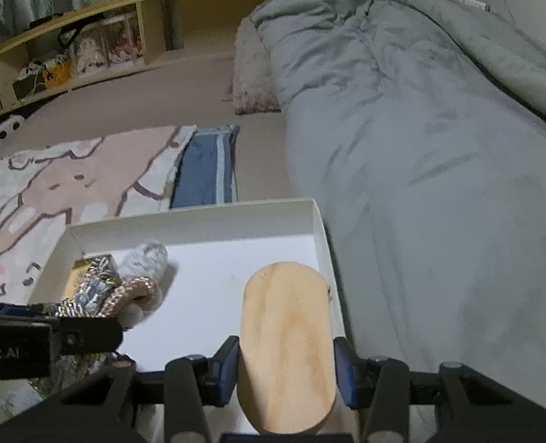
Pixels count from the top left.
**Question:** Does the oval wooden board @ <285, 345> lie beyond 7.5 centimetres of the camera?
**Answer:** yes

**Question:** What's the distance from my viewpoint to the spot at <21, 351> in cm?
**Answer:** I'd say 8.4 centimetres.

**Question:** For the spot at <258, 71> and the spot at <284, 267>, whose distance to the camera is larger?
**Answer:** The spot at <258, 71>, it's more distant.

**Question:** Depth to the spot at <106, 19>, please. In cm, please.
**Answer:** About 99.5 centimetres from the camera.

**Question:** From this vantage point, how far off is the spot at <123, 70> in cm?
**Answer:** 107.9 centimetres.

